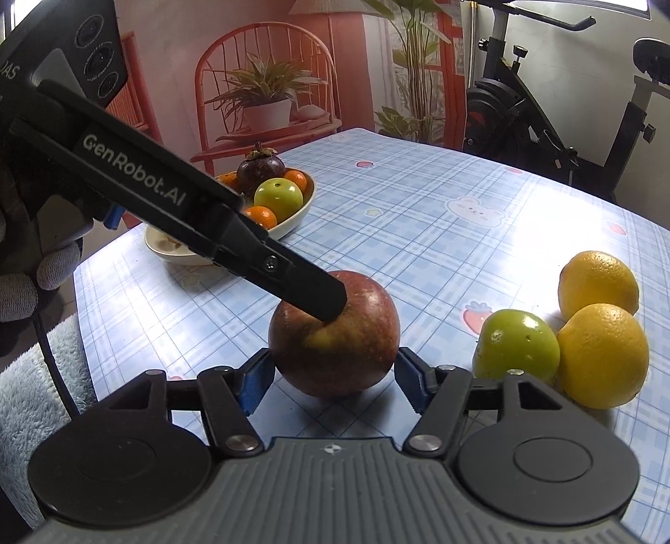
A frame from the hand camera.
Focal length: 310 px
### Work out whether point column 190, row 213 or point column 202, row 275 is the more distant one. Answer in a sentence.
My answer is point column 202, row 275.

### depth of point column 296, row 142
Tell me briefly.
Around 34.0 inches.

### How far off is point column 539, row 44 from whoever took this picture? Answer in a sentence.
Its depth is about 31.2 inches.

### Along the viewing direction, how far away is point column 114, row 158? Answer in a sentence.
Point column 114, row 158 sits about 2.5 inches away.

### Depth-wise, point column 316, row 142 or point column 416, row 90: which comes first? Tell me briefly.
Point column 316, row 142, by the look of it.

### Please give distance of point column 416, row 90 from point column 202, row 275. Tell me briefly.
About 37.1 inches, straight-line.

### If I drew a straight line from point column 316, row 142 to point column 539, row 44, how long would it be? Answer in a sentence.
That's roughly 44.6 inches.

